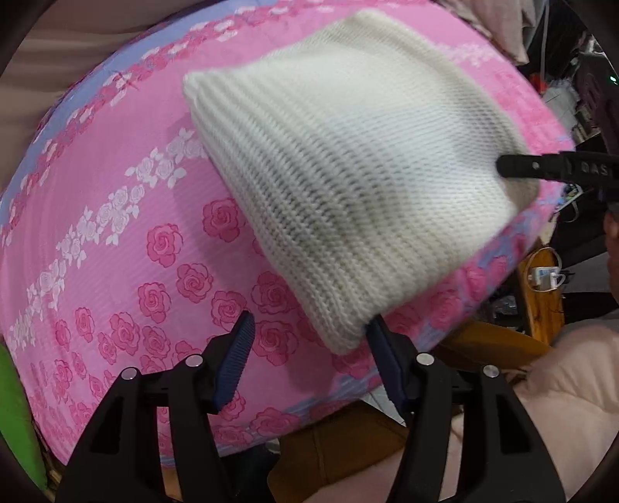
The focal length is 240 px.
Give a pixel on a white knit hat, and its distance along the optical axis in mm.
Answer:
(348,170), 102 mm

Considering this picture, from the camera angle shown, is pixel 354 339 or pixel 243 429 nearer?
pixel 354 339

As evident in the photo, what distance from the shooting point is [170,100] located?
0.20m

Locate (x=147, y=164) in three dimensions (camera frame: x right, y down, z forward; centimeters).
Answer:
(-16.0, -8.6, 18.5)

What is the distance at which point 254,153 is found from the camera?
0.361ft

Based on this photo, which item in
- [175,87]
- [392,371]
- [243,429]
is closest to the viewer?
[392,371]

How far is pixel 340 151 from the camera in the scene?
0.339 ft

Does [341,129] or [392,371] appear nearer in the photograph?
[392,371]

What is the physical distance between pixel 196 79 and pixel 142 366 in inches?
9.43

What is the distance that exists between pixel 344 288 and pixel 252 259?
3.51 inches

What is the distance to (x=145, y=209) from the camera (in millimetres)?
177

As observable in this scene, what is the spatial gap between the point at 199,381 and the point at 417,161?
135 mm

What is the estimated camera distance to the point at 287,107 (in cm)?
11.2

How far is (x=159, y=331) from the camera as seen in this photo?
0.16 meters

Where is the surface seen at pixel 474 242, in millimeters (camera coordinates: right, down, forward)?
(90, -5, 107)

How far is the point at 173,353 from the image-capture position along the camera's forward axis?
0.501 feet

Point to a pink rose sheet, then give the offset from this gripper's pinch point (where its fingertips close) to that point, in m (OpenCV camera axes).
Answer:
(116,232), offset (-0.183, -0.053, 0.041)

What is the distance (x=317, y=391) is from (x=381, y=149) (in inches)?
6.18

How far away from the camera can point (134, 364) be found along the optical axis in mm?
148
